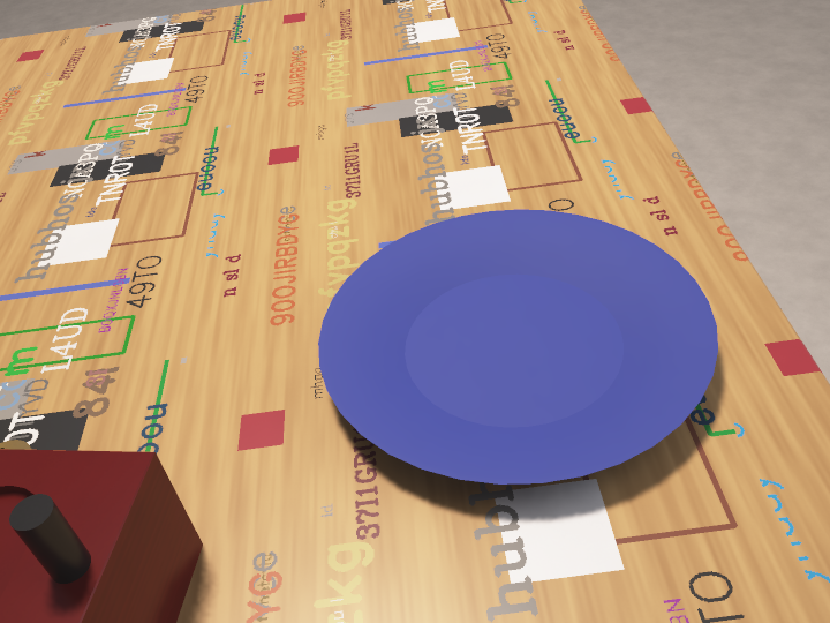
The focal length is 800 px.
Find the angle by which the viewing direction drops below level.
41°
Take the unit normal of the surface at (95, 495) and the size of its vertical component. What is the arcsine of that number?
90°
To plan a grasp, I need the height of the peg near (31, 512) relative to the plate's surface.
3cm
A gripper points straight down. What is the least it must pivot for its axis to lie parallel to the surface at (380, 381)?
70°
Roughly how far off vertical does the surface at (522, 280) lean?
90°
